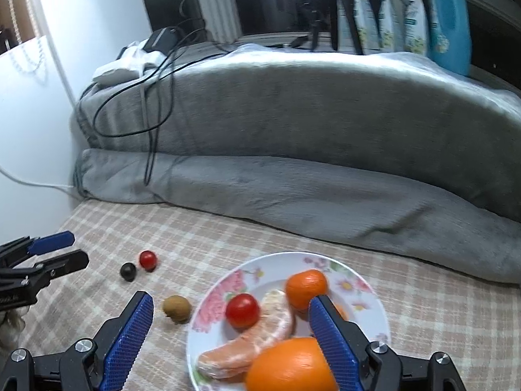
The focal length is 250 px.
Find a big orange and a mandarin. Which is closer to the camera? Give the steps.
Big orange: at (291, 379), depth ≈ 13.5 cm
Mandarin: at (306, 285), depth ≈ 20.2 cm
Comparison: 13.5 < 20.2
Answer: big orange
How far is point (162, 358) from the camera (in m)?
0.229
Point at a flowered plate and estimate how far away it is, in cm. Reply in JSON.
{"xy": [367, 295], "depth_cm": 19.9}
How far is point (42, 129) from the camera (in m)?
0.373
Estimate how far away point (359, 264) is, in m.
0.258
